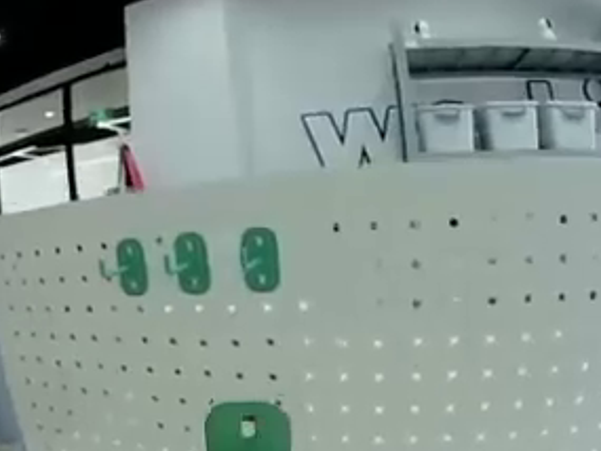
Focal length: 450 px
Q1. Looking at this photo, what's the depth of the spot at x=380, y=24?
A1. roughly 258.4 centimetres

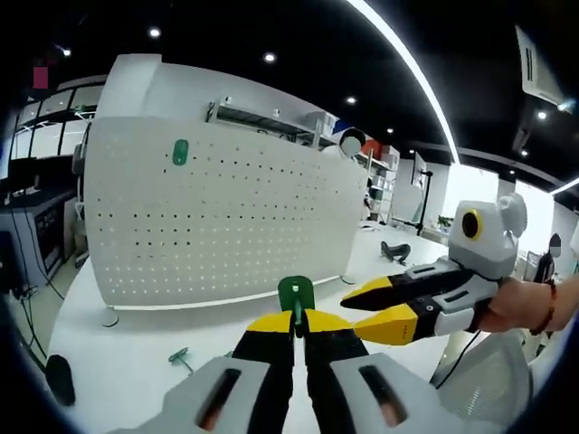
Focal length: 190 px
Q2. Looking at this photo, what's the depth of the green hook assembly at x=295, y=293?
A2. roughly 13.1 centimetres

